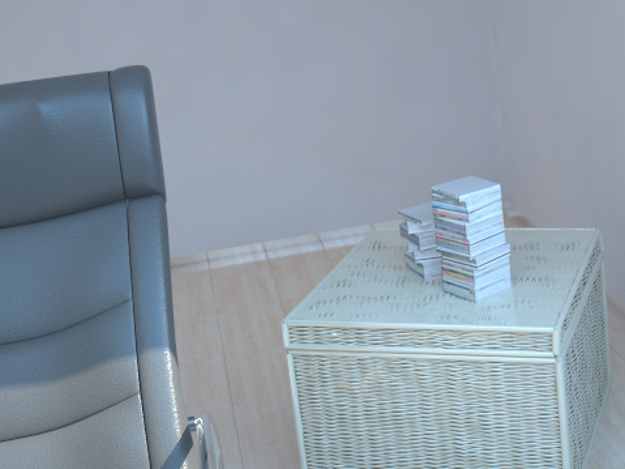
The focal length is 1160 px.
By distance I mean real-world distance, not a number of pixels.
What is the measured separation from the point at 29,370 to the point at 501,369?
44.2 inches

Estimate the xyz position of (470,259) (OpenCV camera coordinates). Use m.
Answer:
(0.41, 0.06, 2.96)

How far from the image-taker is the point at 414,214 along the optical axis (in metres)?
3.20

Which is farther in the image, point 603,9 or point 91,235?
point 603,9

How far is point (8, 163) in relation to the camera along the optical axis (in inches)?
100

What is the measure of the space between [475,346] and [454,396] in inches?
6.4

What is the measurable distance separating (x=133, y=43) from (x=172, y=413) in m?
2.76

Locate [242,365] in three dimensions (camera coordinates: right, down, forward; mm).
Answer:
(-238, 448, 4086)

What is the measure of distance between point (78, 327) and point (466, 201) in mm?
1004

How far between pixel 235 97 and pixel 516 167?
4.15ft

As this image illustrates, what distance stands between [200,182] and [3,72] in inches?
36.1

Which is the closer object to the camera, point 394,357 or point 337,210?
point 394,357

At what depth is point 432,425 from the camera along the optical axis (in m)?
3.01

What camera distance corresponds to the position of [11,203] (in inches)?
101

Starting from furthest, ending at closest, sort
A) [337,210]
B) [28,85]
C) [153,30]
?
1. [337,210]
2. [153,30]
3. [28,85]

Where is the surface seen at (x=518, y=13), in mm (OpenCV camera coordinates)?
(840, -901, 4636)

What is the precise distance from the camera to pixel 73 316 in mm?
2505

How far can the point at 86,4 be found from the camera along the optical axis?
4.80m

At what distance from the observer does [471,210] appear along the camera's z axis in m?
2.93

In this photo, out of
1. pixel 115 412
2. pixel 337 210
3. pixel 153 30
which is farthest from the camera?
pixel 337 210

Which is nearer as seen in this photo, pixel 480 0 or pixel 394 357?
pixel 394 357

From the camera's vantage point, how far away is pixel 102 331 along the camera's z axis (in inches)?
97.4

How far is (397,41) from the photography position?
5.01 m
